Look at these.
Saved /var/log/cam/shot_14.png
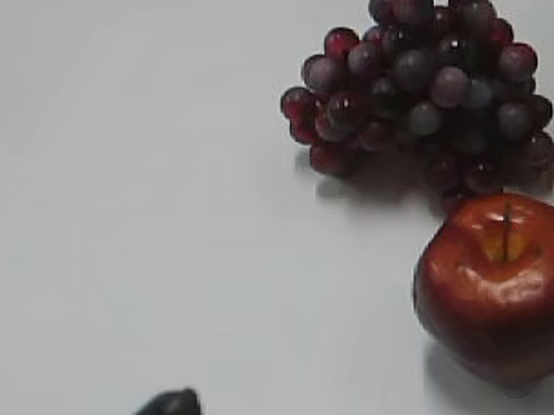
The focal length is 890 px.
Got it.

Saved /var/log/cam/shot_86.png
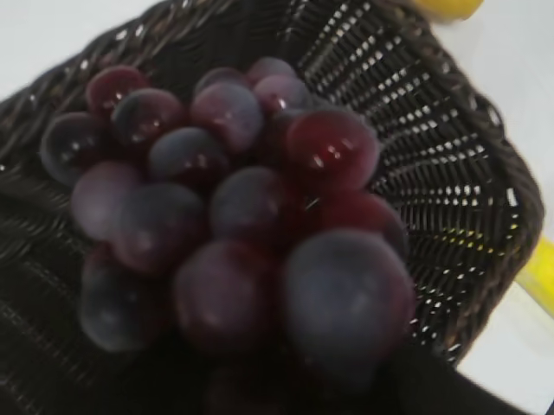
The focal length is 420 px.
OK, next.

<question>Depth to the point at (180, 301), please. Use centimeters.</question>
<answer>approx. 8.0 centimeters</answer>
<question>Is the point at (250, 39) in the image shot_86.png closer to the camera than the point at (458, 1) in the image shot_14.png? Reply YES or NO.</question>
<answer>YES</answer>
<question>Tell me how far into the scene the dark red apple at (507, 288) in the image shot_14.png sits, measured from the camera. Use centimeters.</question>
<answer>approx. 32.8 centimeters</answer>
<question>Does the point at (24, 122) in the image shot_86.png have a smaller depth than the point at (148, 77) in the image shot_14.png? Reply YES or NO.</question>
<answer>YES</answer>
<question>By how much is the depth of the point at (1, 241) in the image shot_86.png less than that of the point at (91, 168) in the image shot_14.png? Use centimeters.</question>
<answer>29.5 centimeters</answer>
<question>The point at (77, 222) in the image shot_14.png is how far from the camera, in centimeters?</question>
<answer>approx. 47.5 centimeters</answer>
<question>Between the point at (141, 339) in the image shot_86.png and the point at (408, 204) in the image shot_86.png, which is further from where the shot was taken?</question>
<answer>the point at (408, 204) in the image shot_86.png</answer>
